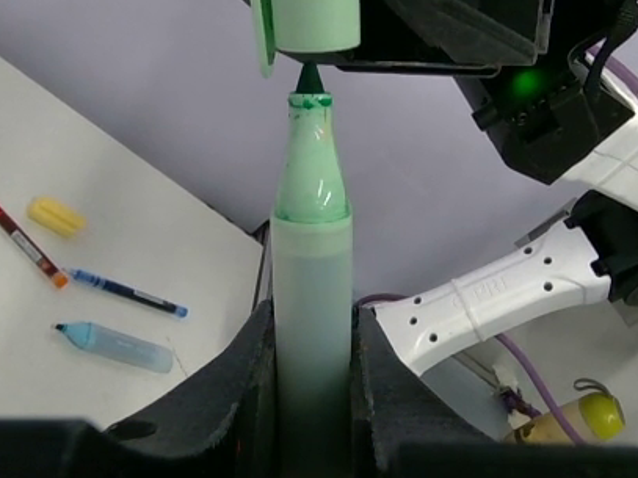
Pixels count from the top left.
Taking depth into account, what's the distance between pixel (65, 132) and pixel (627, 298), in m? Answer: About 0.551 m.
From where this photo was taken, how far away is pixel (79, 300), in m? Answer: About 0.525 m.
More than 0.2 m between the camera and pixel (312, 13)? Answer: No.
